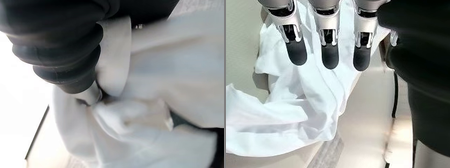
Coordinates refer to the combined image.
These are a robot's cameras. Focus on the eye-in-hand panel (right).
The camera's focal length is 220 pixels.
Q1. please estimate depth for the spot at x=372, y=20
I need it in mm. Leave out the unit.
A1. 133

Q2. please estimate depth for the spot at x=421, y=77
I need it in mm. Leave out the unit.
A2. 54

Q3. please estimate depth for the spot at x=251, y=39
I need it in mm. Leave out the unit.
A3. 286

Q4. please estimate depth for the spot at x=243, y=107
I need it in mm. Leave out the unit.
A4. 254

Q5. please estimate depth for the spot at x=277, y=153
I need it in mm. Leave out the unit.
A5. 315

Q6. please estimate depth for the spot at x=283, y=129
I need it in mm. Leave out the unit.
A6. 309

